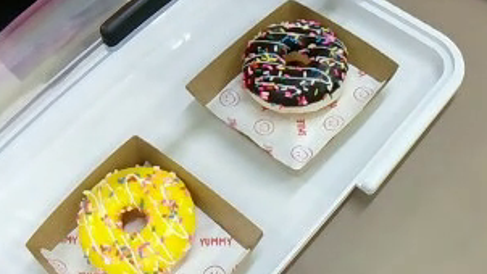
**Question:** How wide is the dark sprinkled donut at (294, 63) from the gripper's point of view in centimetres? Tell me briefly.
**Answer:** The estimated width of the dark sprinkled donut at (294, 63) is 9cm.

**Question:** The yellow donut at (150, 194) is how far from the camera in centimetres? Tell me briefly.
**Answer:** In this image, the depth of the yellow donut at (150, 194) is roughly 44cm.

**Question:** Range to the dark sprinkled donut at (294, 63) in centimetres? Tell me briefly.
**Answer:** The distance between the lens and the dark sprinkled donut at (294, 63) is 50cm.

